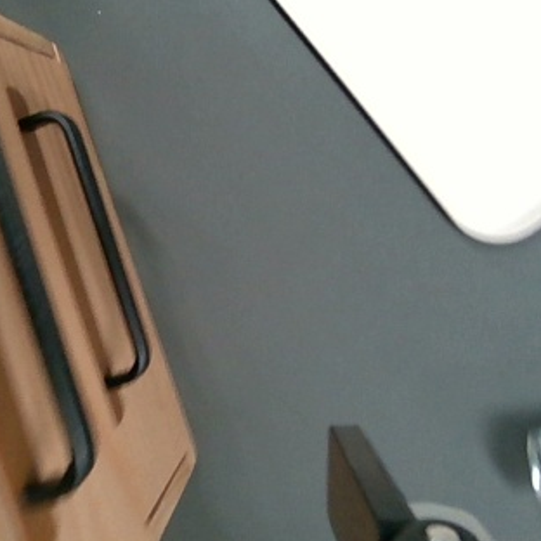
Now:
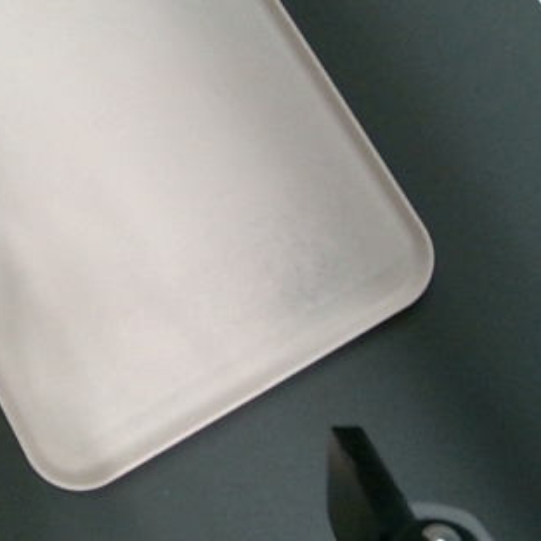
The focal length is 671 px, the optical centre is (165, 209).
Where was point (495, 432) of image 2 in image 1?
out of view
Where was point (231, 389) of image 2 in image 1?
out of view
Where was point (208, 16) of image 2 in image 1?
out of view
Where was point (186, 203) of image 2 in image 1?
out of view
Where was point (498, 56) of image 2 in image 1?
out of view
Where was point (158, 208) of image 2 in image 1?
out of view
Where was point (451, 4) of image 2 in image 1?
out of view
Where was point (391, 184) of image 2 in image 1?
out of view
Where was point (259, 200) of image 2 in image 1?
out of view
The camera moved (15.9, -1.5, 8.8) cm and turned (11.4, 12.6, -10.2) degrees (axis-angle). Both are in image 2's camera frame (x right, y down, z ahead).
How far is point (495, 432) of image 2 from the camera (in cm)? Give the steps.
Match in image 1: out of view, so can't triangulate
Depth ≈ 38.4 cm
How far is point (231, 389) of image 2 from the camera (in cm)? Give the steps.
Match in image 1: out of view, so can't triangulate
Depth ≈ 39.1 cm
